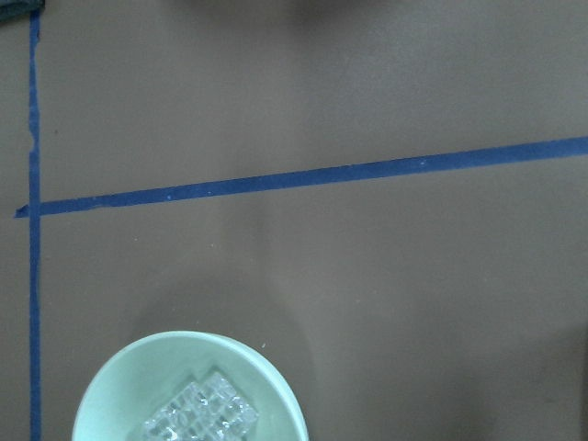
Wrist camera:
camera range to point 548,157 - 9.5 inches
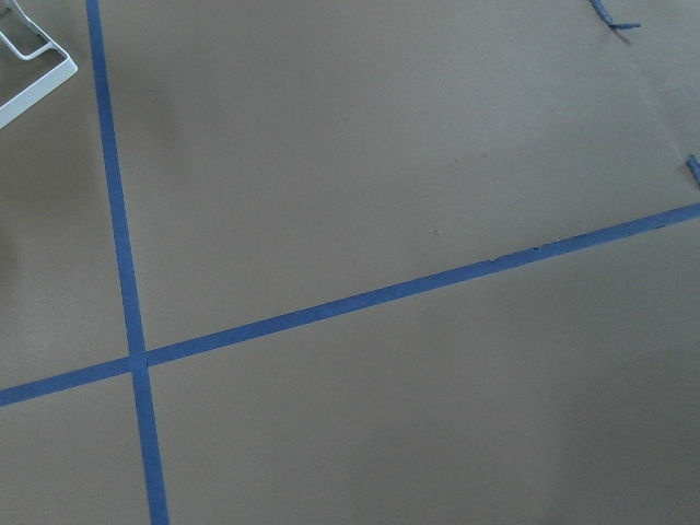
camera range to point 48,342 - 12.5 inches
